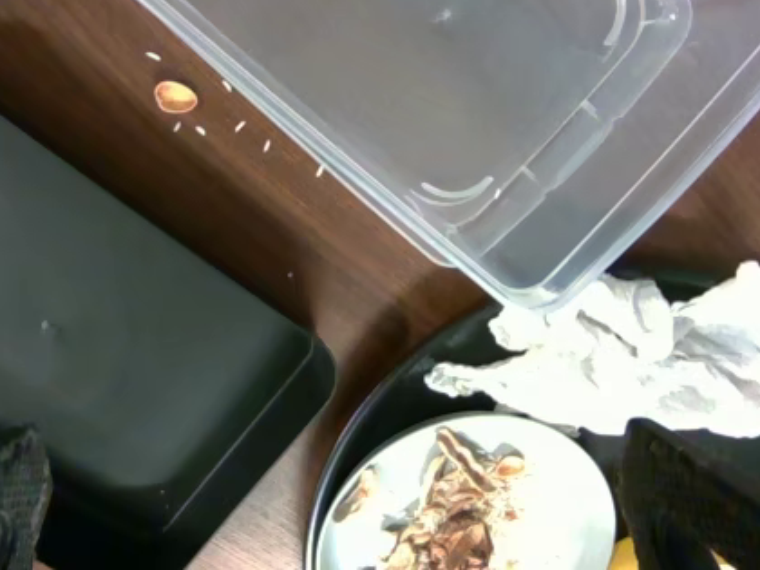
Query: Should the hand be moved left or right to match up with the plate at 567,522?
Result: right
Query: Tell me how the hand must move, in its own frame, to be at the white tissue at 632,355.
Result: 16.0 centimeters right, then 12.1 centimeters down, then 18.9 centimeters forward
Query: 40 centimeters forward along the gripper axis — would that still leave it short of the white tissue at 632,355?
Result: no
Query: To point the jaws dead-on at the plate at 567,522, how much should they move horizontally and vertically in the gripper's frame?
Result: 14.3 centimeters right, then 24.5 centimeters down
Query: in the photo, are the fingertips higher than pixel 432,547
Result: yes
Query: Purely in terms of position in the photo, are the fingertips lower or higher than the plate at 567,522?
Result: higher
